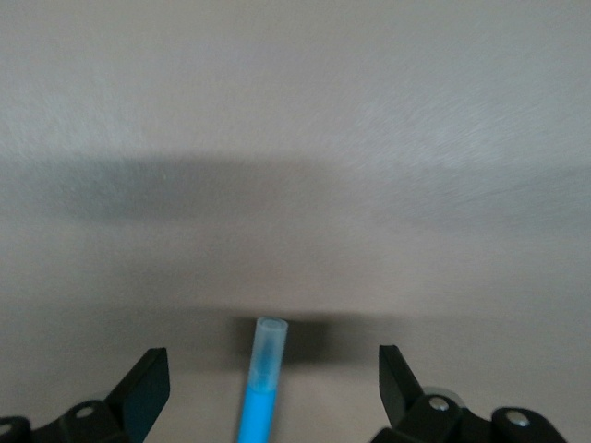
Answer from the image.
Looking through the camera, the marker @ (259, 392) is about 17 cm away.
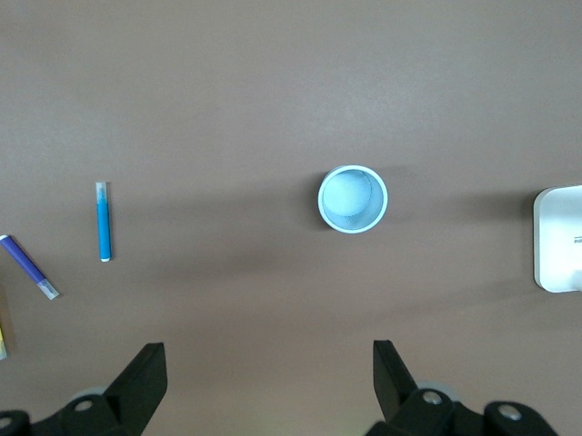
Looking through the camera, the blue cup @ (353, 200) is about 55 cm away.
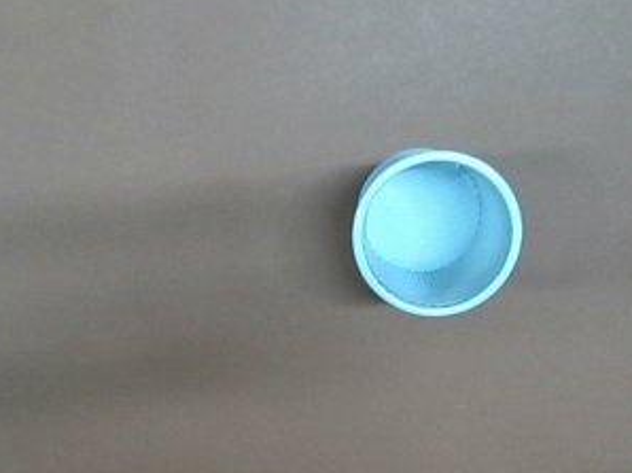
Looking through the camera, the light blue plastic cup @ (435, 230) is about 53 cm away.
